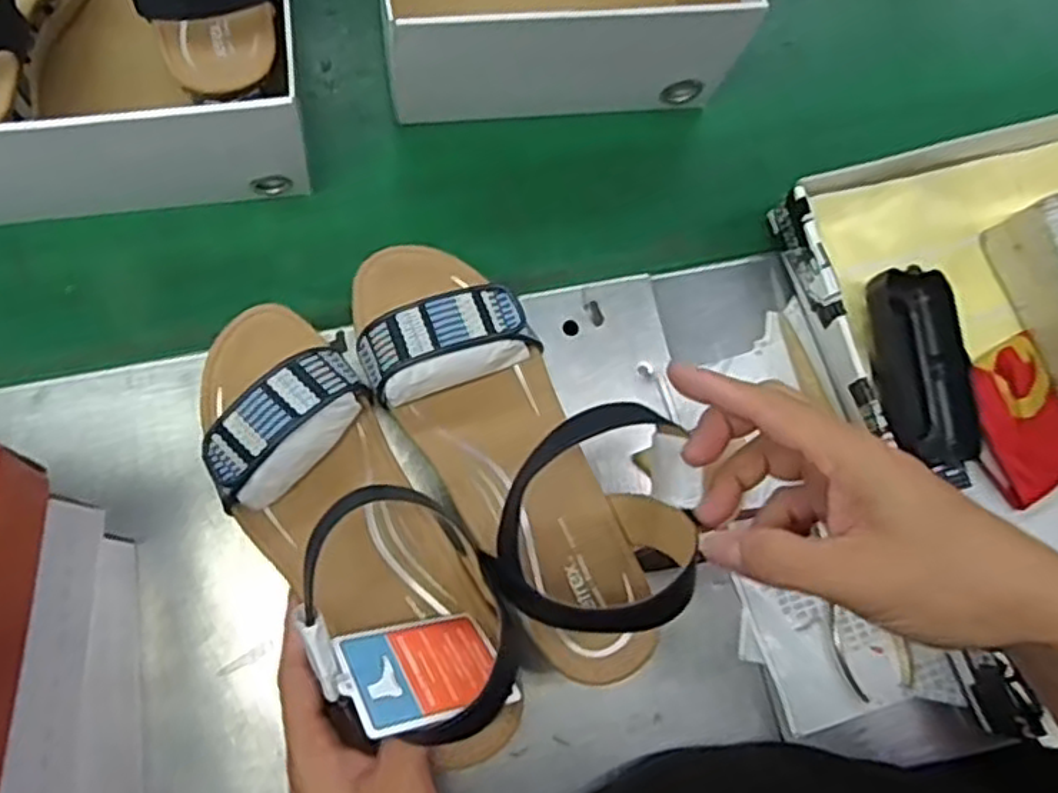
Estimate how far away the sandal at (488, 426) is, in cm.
40.0
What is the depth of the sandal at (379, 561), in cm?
38.2
